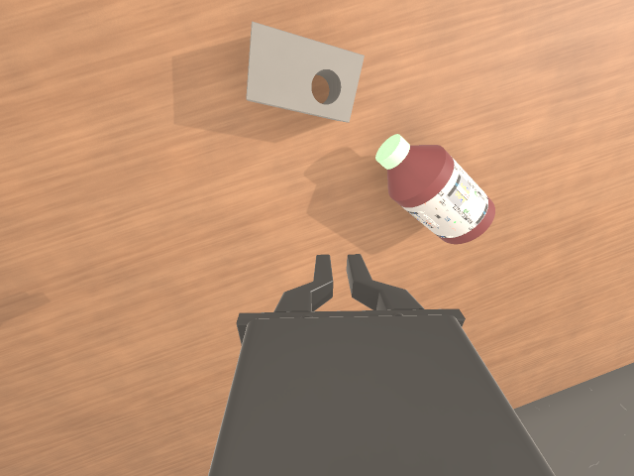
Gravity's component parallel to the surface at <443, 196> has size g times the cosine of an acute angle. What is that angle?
Around 83 deg
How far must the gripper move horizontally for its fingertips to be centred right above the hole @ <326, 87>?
Around 9.4 centimetres
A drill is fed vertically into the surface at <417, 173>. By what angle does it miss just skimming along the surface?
Around 52 deg
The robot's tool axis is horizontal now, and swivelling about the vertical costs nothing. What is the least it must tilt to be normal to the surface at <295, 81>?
Around 90 deg
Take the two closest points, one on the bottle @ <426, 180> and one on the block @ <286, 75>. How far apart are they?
Around 4.6 centimetres
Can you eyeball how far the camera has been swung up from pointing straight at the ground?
Around 29 deg
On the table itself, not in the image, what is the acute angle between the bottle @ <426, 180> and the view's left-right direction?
Around 38 deg
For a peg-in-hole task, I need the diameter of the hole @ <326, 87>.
Around 2.4 centimetres
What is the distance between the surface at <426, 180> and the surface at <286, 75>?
Around 14.7 centimetres
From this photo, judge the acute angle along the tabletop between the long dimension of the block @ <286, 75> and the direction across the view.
Around 11 deg
